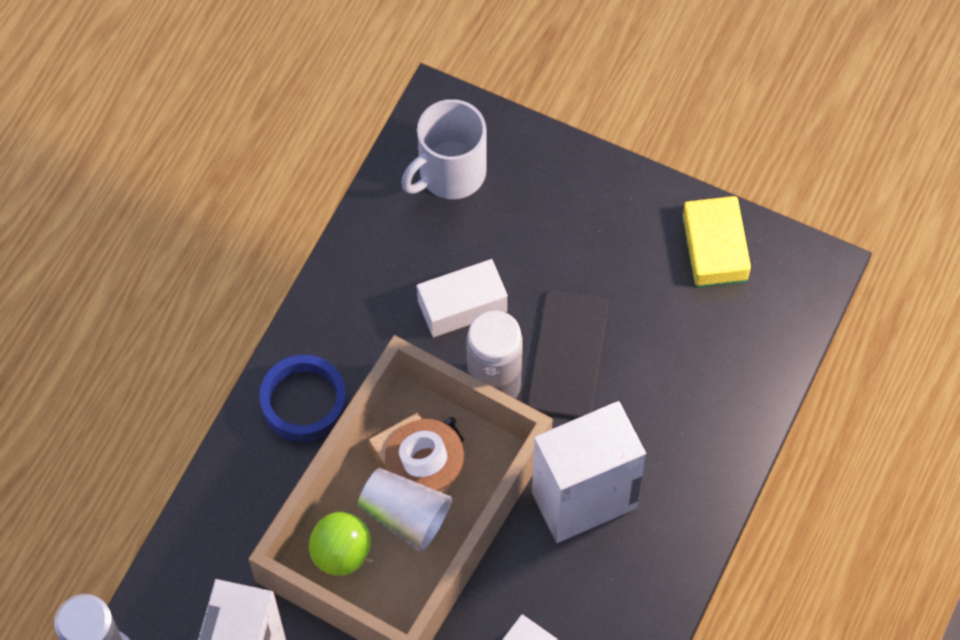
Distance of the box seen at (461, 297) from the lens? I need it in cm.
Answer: 269 cm.
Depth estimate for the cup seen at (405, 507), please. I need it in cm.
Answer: 255 cm.
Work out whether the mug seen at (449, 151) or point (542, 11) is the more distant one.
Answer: Point (542, 11).
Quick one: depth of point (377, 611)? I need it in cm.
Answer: 258 cm.
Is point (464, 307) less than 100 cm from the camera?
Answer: No.
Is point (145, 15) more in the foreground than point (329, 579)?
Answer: No.
